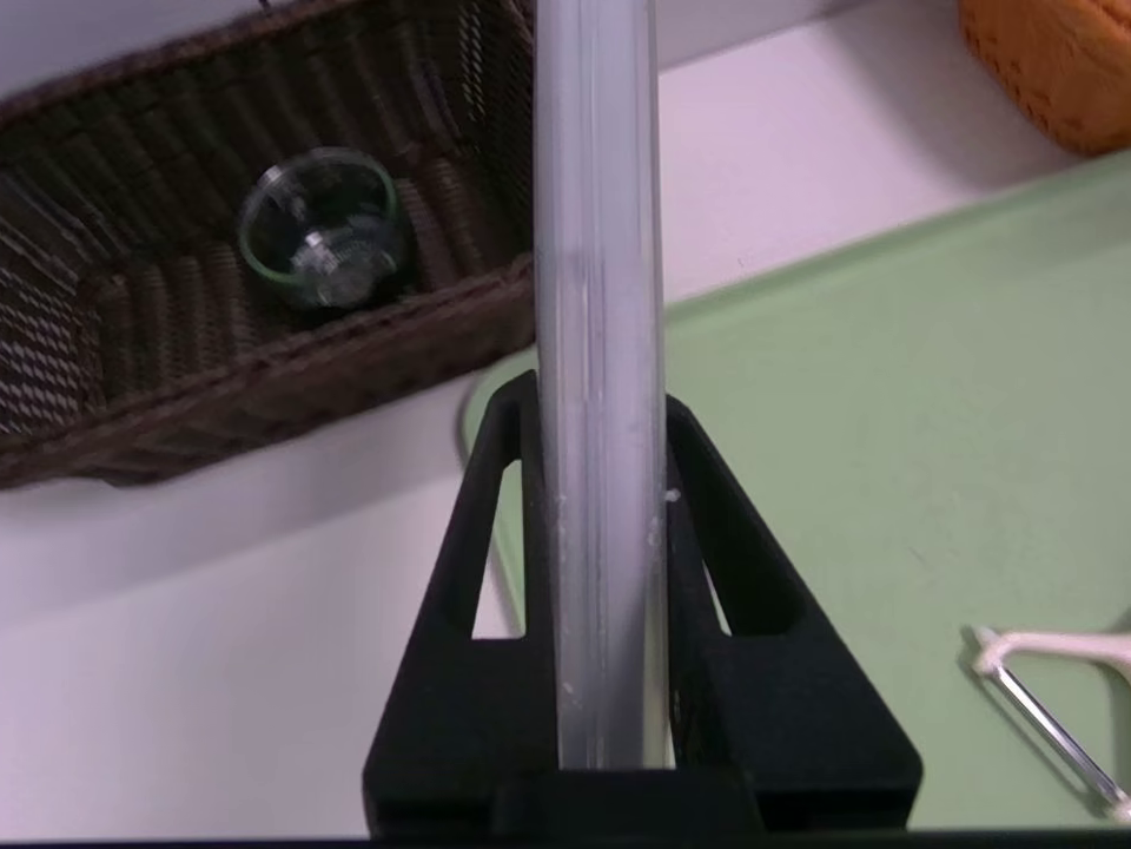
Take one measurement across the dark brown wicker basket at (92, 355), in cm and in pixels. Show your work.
Physical size ≈ 18.7 cm
Edge pixels: (144, 52), (271, 441)
Apparent size = √((271 - 144)² + (441 - 52)²) = 409 px
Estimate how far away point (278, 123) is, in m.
0.379
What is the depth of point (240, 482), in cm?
37.0
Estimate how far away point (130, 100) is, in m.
0.352
